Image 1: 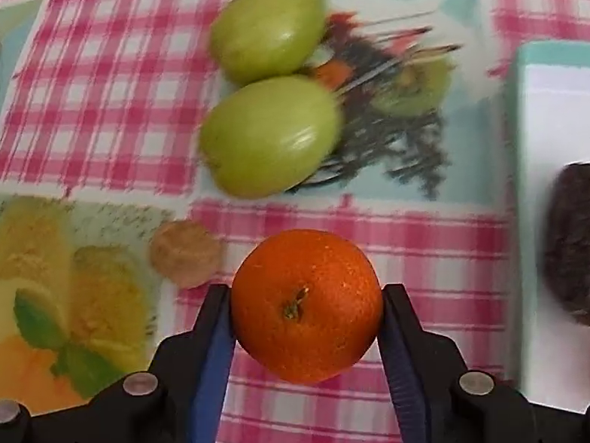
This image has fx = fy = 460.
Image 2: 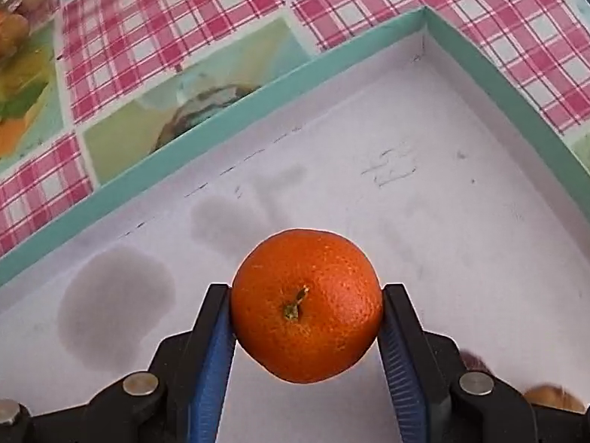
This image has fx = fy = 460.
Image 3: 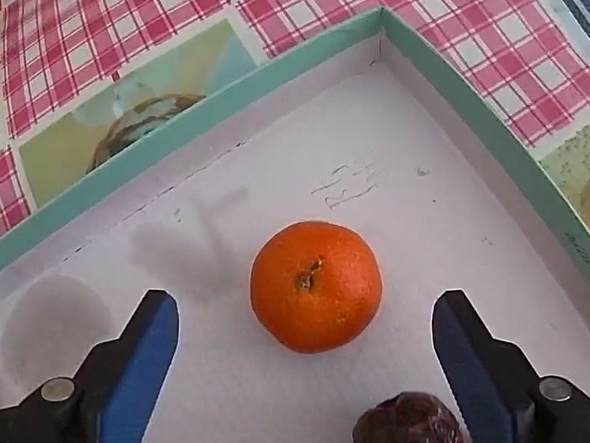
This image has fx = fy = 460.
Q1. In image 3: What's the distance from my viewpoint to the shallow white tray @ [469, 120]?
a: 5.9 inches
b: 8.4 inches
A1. a

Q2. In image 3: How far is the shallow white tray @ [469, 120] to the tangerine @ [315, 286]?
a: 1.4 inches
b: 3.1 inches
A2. b

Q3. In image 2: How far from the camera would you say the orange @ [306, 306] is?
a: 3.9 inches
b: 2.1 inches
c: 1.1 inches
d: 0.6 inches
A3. a

